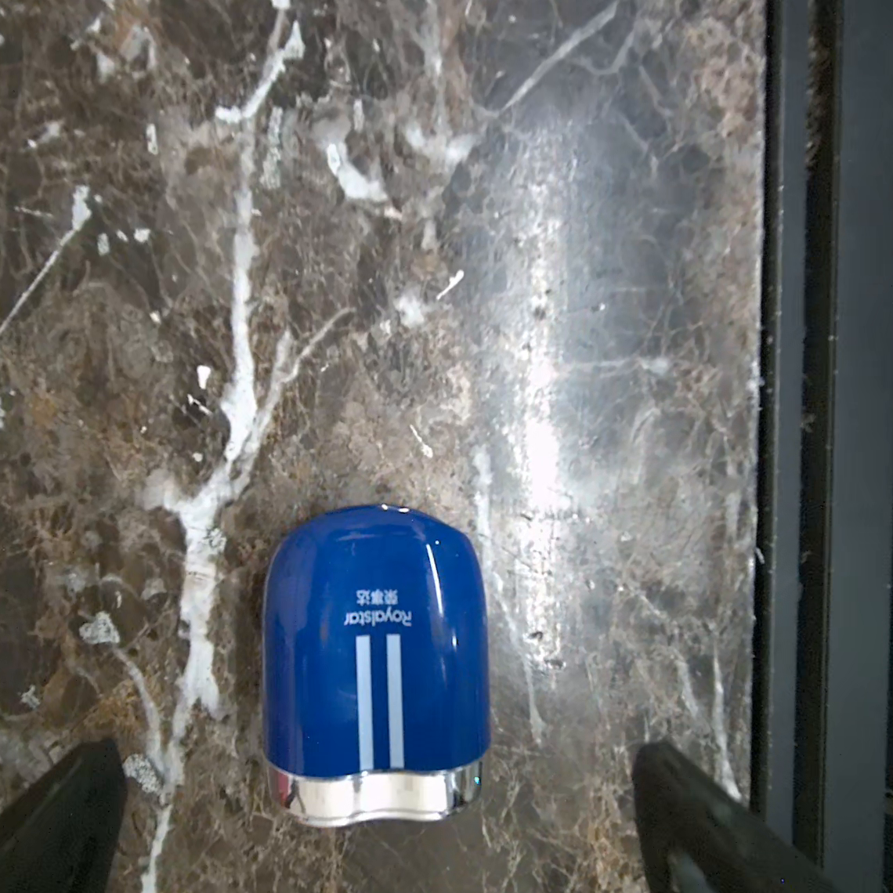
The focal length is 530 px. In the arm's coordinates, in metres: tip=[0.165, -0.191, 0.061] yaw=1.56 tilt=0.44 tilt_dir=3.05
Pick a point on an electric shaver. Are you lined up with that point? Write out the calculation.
Electric shaver: at (374, 642)
Spot straight below the gripper: (373, 705)
Gap right in the picture ≈ 0.001 m
Gap up in the picture ≈ 0.013 m
Picture right, in the arm's axes = (cos(yaw), sin(yaw)) = (cos(1.56), sin(1.56)) = (0.011, 1.000)
Picture up, in the arm's axes = (-sin(yaw), cos(yaw)) = (-1.000, 0.011)
Move = gap right × picture right + gap up × picture up = 0.001 × (0.011, 1.000) + 0.013 × (-1.000, 0.011) = (-0.013, 0.001) m
New position = tip + move = (0.165, -0.191) + (-0.013, 0.001) = (0.152, -0.190) m
Distance to move = √((-0.013)² + 0.001²) = 0.013 m
Lined up (within 0.02 m)? 0.013 < 0.02, so yes
